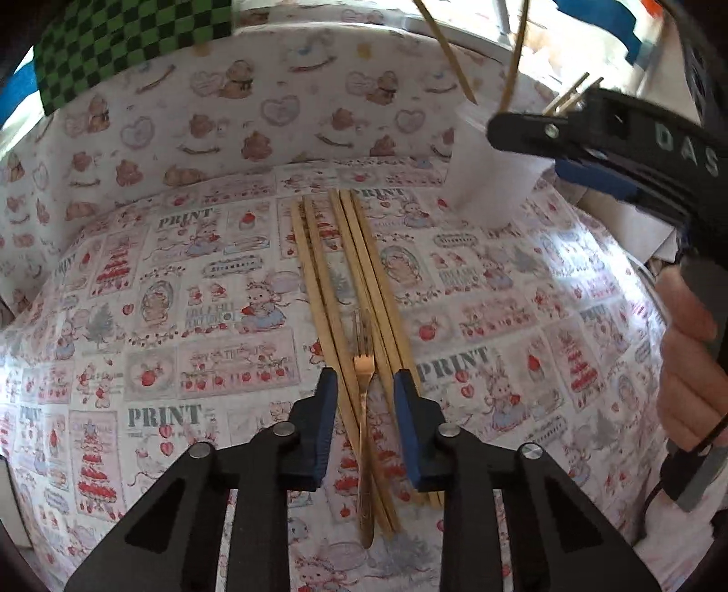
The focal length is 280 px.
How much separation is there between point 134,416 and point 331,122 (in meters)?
0.287

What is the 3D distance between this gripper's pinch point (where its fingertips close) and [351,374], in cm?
2.2

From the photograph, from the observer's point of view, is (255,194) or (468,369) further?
(255,194)

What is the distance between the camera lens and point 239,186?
22.9cm

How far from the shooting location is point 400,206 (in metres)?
0.239

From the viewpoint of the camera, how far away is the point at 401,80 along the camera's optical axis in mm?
202

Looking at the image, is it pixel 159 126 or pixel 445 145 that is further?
pixel 445 145

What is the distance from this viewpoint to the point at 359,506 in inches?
4.51

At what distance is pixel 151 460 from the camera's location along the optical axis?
10.6 cm

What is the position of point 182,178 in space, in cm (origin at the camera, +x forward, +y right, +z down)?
(21.6, -17.9, -12.5)

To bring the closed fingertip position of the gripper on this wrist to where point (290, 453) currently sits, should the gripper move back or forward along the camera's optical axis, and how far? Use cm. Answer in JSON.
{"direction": "back", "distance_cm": 6.1}

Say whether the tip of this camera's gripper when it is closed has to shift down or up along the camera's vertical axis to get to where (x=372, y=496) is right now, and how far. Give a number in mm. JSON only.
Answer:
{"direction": "down", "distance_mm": 63}

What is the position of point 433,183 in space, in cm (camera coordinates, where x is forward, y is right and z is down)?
(27.0, 7.6, -12.7)

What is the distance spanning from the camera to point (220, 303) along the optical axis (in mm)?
166

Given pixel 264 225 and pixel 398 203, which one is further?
pixel 398 203

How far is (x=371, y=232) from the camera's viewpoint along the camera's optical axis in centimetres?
21.0

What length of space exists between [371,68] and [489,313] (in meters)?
0.234

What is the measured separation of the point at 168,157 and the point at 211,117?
57mm

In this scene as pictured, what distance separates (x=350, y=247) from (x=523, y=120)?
0.142 metres

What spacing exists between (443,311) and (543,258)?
0.140 m

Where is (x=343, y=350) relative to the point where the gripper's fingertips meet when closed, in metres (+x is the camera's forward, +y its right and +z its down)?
(0.028, -0.011, -0.008)

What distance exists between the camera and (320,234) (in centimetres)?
20.8

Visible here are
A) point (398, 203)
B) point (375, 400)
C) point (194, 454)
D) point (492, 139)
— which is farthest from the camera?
point (398, 203)

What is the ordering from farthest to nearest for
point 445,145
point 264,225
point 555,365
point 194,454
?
point 445,145 → point 264,225 → point 555,365 → point 194,454

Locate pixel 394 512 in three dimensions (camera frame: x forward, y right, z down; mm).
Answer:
(114, 16, 106)

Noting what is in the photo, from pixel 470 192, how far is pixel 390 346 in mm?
161

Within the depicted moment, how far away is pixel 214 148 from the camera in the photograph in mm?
205
